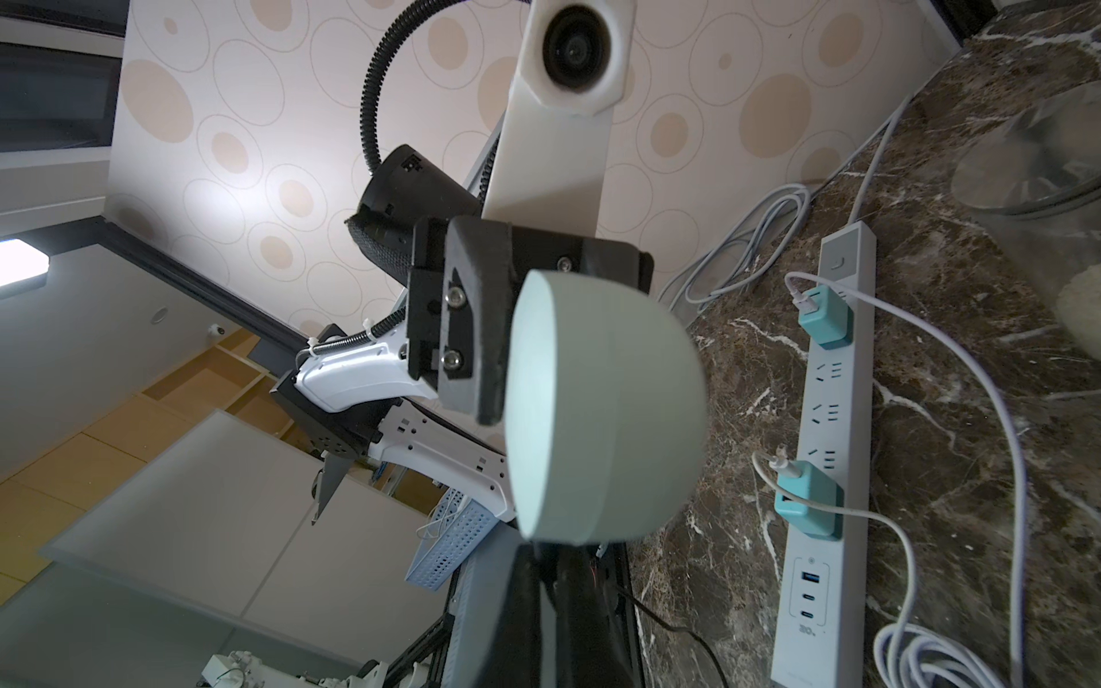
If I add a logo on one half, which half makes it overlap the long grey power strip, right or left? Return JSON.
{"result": "right"}

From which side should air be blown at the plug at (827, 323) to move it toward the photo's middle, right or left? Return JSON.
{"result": "right"}

